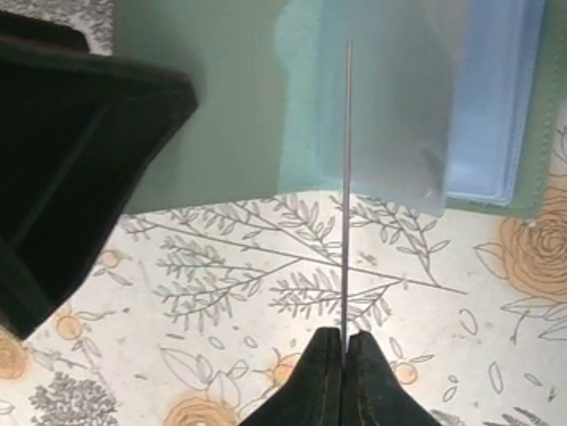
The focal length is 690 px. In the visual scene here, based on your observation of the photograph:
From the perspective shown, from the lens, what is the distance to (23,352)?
32.5 cm

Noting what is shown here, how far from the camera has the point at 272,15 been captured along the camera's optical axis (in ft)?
0.727

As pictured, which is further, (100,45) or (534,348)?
(100,45)

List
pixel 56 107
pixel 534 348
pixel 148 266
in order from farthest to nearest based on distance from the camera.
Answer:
pixel 148 266 > pixel 534 348 > pixel 56 107

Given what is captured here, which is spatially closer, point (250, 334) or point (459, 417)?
point (459, 417)

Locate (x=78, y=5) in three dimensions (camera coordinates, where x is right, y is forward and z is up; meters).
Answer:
(-0.077, 0.274, 0.078)

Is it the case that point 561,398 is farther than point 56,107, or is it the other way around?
point 561,398

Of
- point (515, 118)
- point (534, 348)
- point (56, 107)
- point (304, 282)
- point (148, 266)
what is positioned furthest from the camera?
point (148, 266)

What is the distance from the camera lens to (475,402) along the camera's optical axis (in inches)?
10.12

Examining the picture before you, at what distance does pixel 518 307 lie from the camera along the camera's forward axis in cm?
24.3

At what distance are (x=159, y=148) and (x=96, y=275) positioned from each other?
0.122m

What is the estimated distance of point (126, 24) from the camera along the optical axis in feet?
0.627

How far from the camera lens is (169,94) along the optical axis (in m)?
0.194

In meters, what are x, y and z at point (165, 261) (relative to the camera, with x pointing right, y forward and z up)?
(-0.047, 0.288, -0.020)

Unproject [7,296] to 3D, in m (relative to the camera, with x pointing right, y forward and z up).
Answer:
(-0.058, 0.151, -0.018)

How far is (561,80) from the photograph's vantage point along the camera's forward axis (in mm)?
218

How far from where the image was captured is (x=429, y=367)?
0.260m

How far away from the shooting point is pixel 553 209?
9.11 inches

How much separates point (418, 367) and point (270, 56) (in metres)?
0.129

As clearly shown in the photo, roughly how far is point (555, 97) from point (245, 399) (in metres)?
0.173

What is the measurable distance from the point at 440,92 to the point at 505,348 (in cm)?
10.6

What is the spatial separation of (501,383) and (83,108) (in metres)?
0.178

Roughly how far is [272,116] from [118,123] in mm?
64
